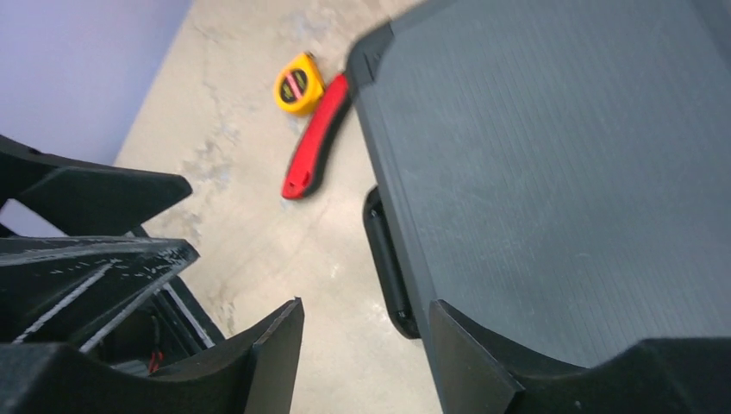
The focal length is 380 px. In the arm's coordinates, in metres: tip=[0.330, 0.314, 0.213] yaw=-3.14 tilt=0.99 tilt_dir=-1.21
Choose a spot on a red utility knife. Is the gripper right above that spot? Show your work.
Red utility knife: at (303, 180)
Going straight down, the gripper lands at: (438, 293)
Gap right in the picture ≈ -0.167 m
Gap up in the picture ≈ 0.109 m
Picture right, in the arm's axes = (cos(yaw), sin(yaw)) = (cos(-3.14), sin(-3.14)) = (-1.000, -0.002)
Picture up, in the arm's axes = (-sin(yaw), cos(yaw)) = (0.002, -1.000)
Move = gap right × picture right + gap up × picture up = -0.167 × (-1.000, -0.002) + 0.109 × (0.002, -1.000) = (0.167, -0.109) m
Goal = tip + move = (0.330, 0.314) + (0.167, -0.109) = (0.497, 0.205) m
Distance to move = √(0.167² + (-0.109)²) = 0.199 m
Lined up (within 0.02 m)? 0.199 ≥ 0.02, so no
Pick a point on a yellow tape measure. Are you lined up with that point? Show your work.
Yellow tape measure: at (300, 85)
Going straight down, the gripper lands at: (438, 293)
Gap right in the picture ≈ -0.171 m
Gap up in the picture ≈ 0.214 m
Picture right, in the arm's axes = (cos(yaw), sin(yaw)) = (cos(-3.14), sin(-3.14)) = (-1.000, -0.002)
Picture up, in the arm's axes = (-sin(yaw), cos(yaw)) = (0.002, -1.000)
Move = gap right × picture right + gap up × picture up = -0.171 × (-1.000, -0.002) + 0.214 × (0.002, -1.000) = (0.171, -0.214) m
Goal = tip + move = (0.330, 0.314) + (0.171, -0.214) = (0.501, 0.100) m
Distance to move = √(0.171² + (-0.214)²) = 0.274 m
Lined up (within 0.02 m)? 0.274 ≥ 0.02, so no
